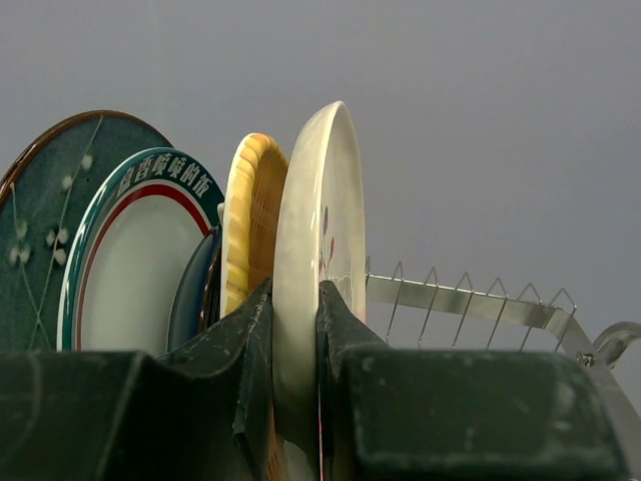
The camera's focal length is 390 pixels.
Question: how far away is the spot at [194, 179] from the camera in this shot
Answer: 258mm

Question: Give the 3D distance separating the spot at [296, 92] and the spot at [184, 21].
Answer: 122mm

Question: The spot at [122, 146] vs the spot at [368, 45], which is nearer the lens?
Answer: the spot at [122, 146]

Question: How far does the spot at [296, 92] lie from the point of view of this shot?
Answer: 391mm

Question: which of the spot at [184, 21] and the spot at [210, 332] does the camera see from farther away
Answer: the spot at [184, 21]

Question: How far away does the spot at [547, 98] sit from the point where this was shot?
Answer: 374mm

